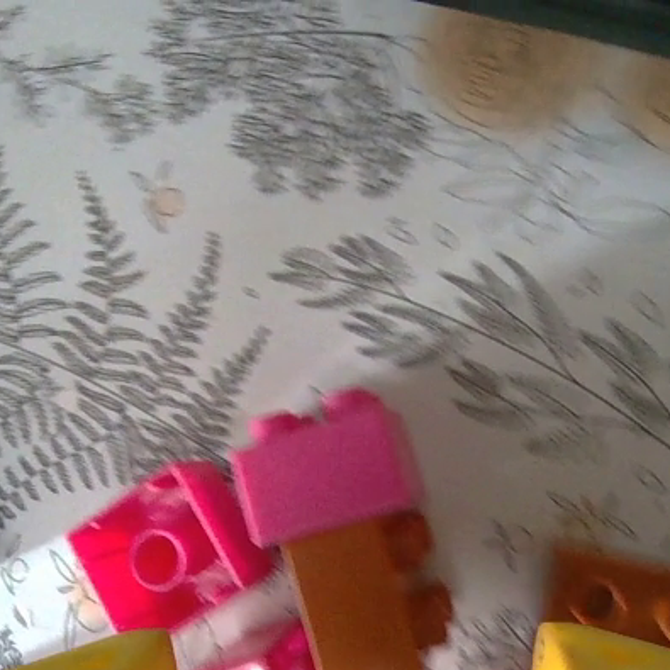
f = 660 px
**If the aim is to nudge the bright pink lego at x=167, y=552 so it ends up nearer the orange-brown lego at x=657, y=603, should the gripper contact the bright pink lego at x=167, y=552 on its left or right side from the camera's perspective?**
left

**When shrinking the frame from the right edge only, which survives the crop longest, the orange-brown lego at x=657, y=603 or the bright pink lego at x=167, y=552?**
the bright pink lego

